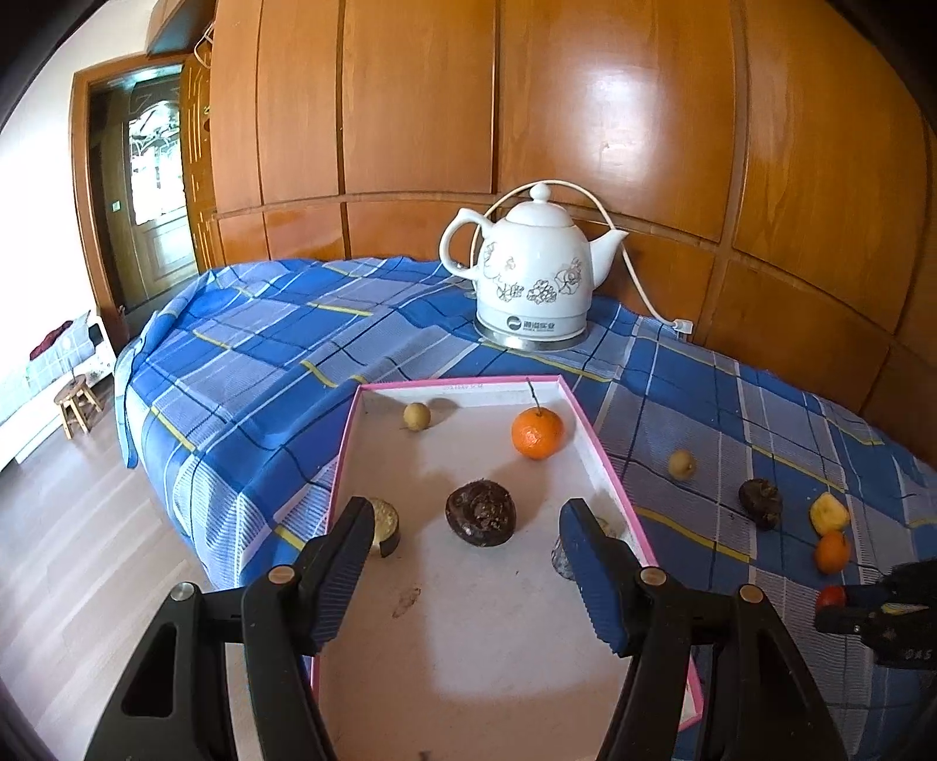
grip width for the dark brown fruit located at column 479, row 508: 0.042 meters
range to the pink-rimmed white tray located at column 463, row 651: 0.165 meters
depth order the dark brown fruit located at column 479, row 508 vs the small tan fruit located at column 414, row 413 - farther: The small tan fruit
